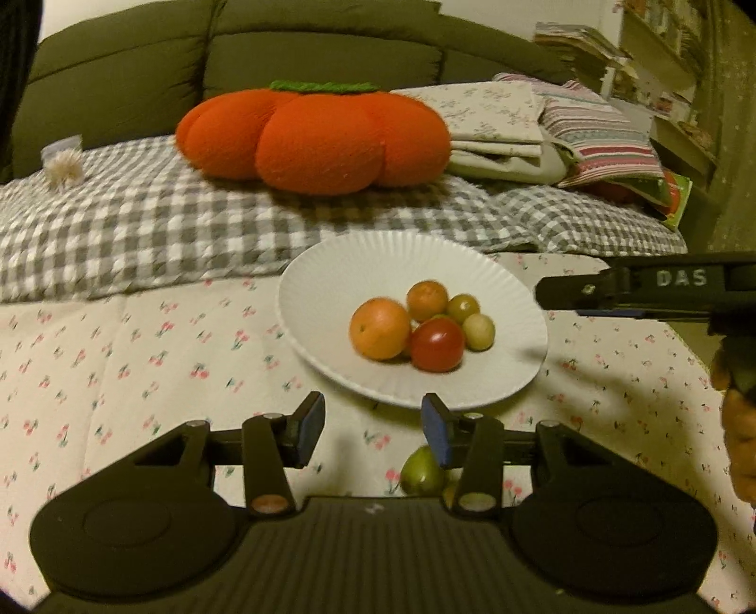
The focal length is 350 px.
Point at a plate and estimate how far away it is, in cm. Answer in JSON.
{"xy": [347, 269], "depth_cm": 31.3}
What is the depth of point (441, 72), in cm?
73.5
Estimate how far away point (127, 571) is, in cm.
3.4
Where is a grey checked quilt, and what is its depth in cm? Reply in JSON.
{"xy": [145, 222], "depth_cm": 28.9}
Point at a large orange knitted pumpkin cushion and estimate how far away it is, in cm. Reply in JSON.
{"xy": [319, 141], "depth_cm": 29.9}
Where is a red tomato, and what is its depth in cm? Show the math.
Location: (437, 342)
Edges: (410, 345), (464, 345)
Apparent size = 464 − 410 = 54 px
Actual size ≈ 3.8 cm
Depth = focal length × actual size ÷ apparent size = 350 × 3.8 ÷ 54 = 24.6 cm
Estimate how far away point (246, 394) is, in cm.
22.2
